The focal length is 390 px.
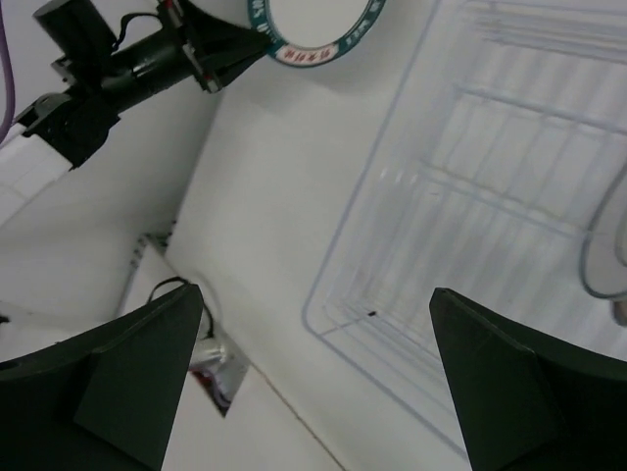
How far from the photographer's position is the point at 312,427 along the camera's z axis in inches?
22.48

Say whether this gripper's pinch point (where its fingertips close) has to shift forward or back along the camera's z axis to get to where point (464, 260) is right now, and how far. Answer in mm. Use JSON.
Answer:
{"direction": "forward", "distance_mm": 302}

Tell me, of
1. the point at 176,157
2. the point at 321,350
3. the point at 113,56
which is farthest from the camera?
the point at 176,157

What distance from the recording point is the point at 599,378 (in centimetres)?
6.4

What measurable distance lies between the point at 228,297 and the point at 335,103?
1.246 ft

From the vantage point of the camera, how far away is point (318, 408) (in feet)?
1.856

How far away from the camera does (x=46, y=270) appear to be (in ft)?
2.603

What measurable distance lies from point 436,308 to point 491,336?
0.046 metres

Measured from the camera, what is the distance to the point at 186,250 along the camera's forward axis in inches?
30.67

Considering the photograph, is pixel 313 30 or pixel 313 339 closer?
pixel 313 30

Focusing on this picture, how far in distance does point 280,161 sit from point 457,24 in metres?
0.316

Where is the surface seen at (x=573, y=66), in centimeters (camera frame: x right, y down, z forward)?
(26.0, -17.9, 39.2)

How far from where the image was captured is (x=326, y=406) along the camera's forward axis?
557 mm

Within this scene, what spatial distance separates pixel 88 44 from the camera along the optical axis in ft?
1.290

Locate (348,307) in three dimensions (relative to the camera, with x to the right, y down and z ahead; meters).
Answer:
(0.039, 0.094, 0.543)

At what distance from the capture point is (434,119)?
479 millimetres

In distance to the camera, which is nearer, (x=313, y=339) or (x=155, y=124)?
(x=313, y=339)

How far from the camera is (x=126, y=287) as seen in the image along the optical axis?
939 mm

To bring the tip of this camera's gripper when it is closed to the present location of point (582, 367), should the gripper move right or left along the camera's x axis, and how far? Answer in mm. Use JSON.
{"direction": "right", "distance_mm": 53}

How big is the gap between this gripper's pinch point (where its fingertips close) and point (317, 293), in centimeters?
43.0

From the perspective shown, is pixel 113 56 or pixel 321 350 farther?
pixel 321 350

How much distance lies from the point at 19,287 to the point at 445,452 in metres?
0.839

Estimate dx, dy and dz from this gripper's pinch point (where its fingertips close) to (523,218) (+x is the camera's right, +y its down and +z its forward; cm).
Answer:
(22.3, -4.5, 26.6)

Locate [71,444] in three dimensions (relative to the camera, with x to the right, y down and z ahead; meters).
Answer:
(-0.047, 0.039, 0.072)

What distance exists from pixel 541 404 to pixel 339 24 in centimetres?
42.3

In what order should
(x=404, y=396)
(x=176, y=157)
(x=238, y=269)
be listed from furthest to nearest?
(x=176, y=157) → (x=238, y=269) → (x=404, y=396)

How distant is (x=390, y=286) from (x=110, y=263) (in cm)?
69.1
